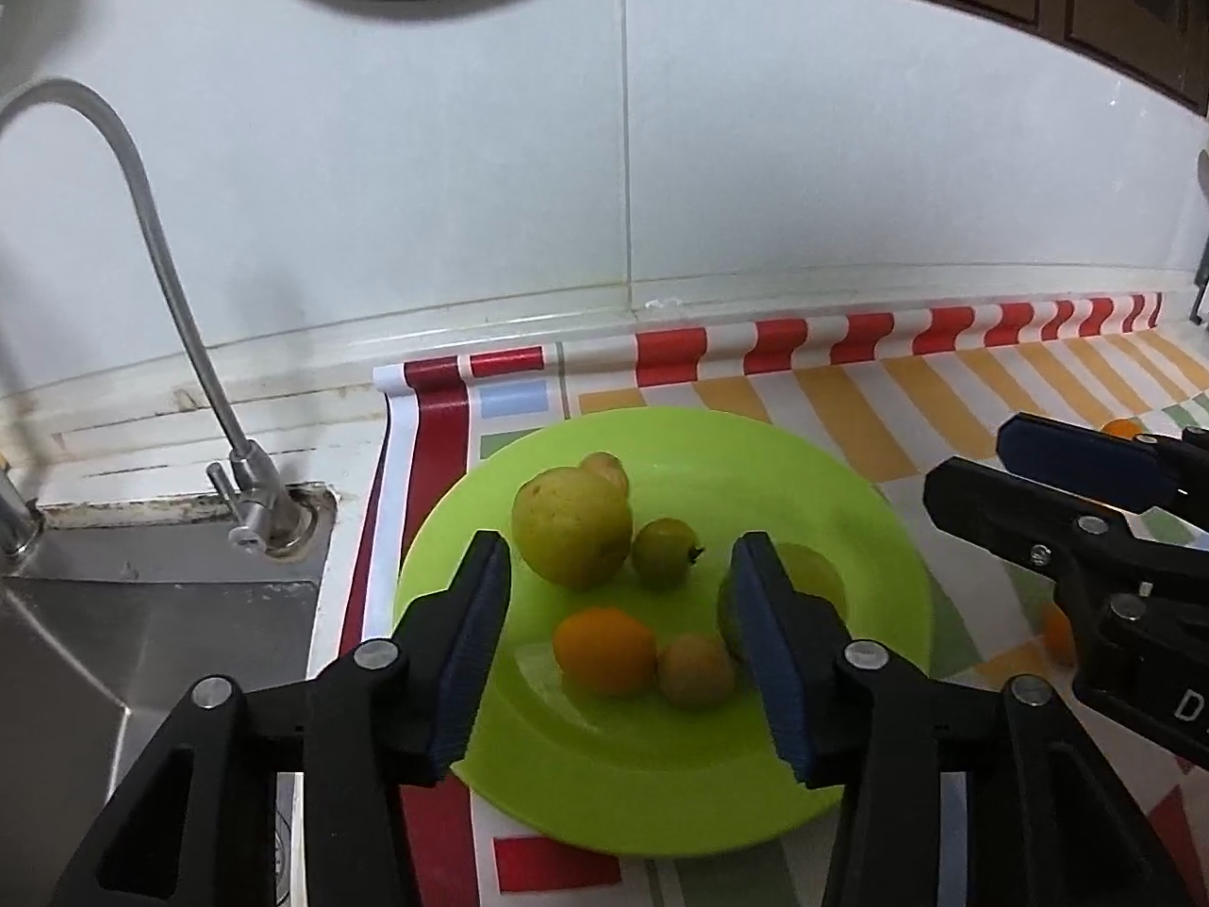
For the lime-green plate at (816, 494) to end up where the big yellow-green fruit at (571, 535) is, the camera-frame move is 11.2 centimetres left, 0.6 centimetres down and 4.7 centimetres back.
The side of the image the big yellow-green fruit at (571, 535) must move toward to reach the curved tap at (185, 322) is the left.
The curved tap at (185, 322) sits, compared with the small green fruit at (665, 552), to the left in the photo.
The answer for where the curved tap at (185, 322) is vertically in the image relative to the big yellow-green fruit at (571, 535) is up.
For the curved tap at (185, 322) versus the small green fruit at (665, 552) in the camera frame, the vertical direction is up.
